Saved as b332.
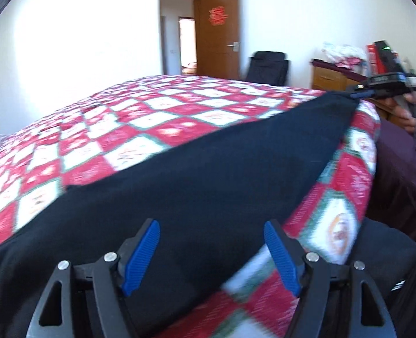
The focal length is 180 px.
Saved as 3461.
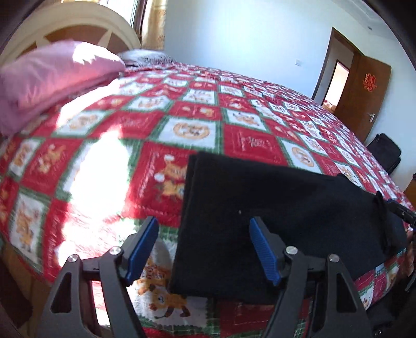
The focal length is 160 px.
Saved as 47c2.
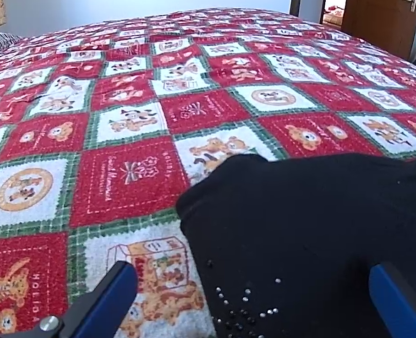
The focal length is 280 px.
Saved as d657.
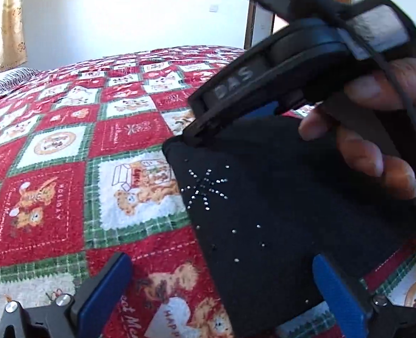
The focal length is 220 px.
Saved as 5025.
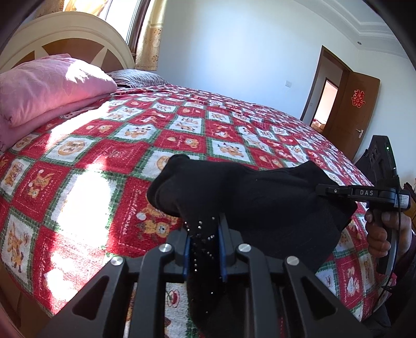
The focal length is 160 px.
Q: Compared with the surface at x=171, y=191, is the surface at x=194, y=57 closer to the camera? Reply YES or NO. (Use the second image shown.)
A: NO
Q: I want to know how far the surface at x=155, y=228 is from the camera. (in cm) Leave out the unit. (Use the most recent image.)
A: 14.4
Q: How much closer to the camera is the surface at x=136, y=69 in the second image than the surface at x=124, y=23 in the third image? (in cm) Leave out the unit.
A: 36.5
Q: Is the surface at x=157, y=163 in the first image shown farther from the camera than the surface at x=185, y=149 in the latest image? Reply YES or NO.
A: NO
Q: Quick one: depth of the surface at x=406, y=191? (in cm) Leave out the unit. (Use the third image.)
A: 12.6
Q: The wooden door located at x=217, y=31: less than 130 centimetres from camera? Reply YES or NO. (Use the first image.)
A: NO
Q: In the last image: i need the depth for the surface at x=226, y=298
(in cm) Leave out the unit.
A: 8.1
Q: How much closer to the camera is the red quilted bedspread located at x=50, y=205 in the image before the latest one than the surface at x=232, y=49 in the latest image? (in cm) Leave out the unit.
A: 153.7
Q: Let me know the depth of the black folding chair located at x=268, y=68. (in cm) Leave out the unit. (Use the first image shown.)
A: 193.2
